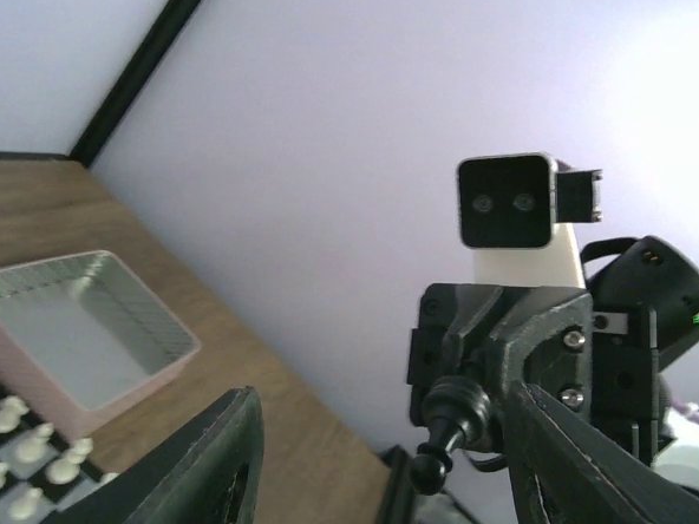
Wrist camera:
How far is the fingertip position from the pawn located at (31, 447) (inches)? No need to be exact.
16 in.
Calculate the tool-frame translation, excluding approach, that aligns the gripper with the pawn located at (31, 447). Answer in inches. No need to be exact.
11 in left and 9 in down.
